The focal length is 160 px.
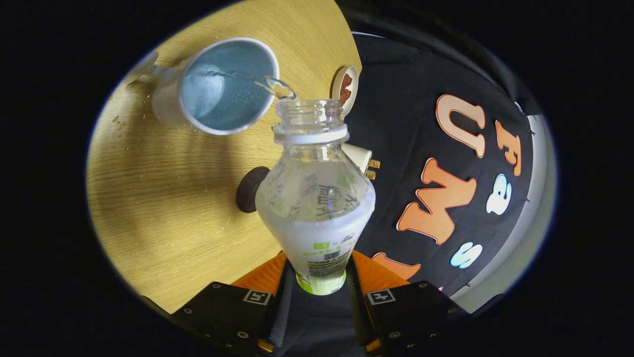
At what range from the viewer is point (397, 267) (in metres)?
0.62

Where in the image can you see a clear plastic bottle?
[315,198]

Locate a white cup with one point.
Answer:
(168, 106)

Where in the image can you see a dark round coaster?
[247,190]

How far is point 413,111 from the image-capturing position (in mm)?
565

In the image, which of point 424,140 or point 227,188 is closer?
point 227,188

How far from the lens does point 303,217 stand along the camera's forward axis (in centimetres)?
6.6

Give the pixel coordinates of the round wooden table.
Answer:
(173, 198)

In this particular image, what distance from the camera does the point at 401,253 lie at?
2.005 ft

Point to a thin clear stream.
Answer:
(262, 83)

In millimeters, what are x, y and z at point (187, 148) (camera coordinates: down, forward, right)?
(-49, 139, -160)

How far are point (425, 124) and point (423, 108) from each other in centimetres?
9.3

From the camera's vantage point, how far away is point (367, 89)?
624 mm

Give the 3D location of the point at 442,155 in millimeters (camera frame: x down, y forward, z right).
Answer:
(-140, 536, 508)

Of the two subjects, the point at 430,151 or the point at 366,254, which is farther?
the point at 366,254

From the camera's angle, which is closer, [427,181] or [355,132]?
[427,181]

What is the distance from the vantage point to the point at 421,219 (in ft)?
1.89

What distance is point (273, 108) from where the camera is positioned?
0.797ft

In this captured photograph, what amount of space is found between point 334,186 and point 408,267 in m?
0.81

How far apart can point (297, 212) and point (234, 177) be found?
0.661ft

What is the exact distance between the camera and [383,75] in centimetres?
58.8

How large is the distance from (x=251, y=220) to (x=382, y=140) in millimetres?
591
